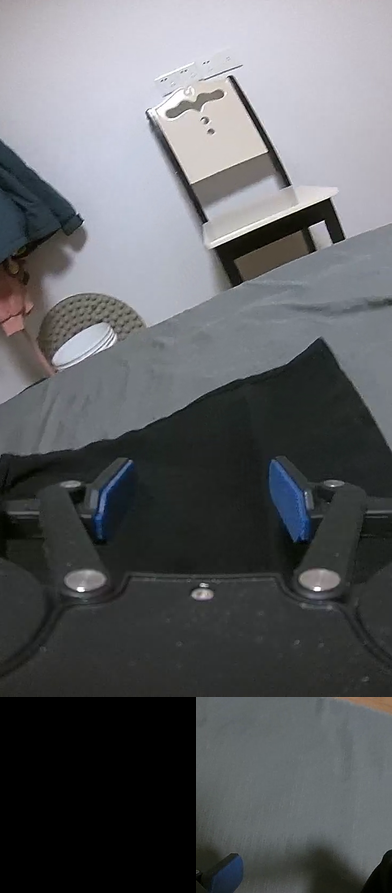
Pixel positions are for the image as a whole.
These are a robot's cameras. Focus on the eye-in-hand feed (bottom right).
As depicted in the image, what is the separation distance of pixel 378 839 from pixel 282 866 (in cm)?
7.8

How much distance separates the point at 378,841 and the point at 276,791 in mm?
90

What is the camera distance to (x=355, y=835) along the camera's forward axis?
0.20 meters

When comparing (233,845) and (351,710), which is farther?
(351,710)

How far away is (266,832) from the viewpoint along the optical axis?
0.645 ft

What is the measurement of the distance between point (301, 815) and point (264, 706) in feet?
0.36

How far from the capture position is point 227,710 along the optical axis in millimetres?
234

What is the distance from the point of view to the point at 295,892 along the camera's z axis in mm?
182

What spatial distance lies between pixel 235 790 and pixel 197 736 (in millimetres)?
63

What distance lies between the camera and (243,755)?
21.9cm

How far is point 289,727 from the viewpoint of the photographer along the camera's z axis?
0.23 meters

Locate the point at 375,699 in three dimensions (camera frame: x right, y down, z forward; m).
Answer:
(0.303, -0.360, 0.920)

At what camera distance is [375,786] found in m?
0.22

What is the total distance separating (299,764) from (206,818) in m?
0.09

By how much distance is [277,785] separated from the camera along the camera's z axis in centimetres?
21.2

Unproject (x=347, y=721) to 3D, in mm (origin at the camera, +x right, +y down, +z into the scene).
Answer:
(50, -71, 243)

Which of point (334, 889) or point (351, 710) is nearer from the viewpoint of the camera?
point (334, 889)

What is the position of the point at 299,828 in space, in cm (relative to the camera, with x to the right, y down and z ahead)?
(0.4, 2.6, 20.0)

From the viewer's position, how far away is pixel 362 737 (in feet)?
0.78

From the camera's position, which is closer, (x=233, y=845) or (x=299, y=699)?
(x=233, y=845)

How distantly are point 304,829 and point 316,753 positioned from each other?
67 mm
